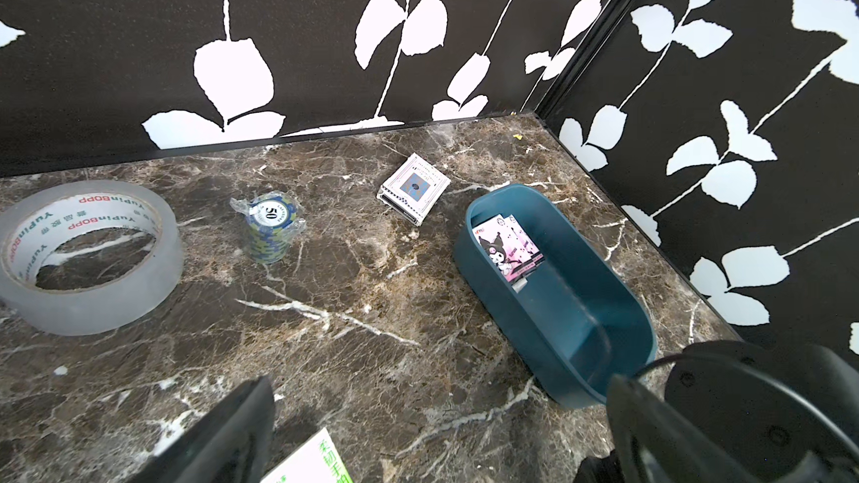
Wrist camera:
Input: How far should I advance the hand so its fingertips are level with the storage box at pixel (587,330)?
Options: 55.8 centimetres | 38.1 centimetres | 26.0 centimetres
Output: 26.0 centimetres
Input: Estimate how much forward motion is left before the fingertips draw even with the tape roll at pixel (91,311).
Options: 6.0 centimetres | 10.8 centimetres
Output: 10.8 centimetres
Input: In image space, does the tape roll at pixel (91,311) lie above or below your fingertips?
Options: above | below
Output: above
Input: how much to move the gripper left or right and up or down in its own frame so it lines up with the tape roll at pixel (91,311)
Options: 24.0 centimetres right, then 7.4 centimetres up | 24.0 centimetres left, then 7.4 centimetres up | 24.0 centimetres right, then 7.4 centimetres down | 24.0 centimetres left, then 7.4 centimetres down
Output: 24.0 centimetres left, then 7.4 centimetres down
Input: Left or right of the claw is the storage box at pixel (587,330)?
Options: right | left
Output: right
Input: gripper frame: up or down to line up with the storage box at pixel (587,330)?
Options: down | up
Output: down
